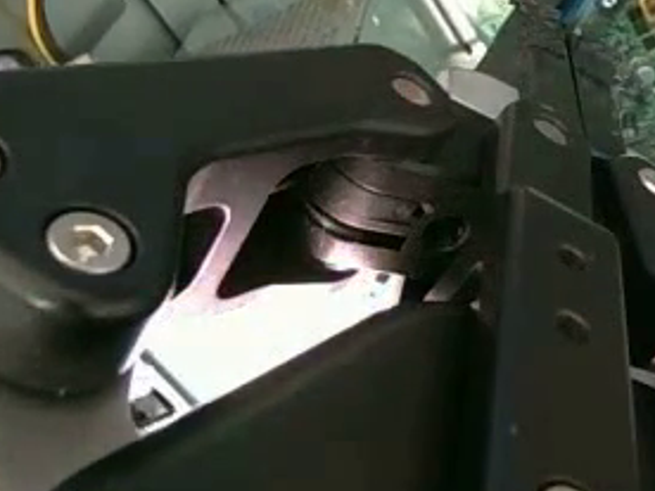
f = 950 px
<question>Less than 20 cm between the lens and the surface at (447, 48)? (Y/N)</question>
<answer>N</answer>
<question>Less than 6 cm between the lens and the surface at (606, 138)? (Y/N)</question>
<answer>N</answer>
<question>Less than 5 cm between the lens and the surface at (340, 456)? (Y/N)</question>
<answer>N</answer>
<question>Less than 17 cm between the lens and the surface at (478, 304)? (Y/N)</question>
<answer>Y</answer>
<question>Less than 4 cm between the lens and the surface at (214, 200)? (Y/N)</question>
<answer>N</answer>
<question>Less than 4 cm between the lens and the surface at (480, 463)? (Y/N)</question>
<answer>N</answer>
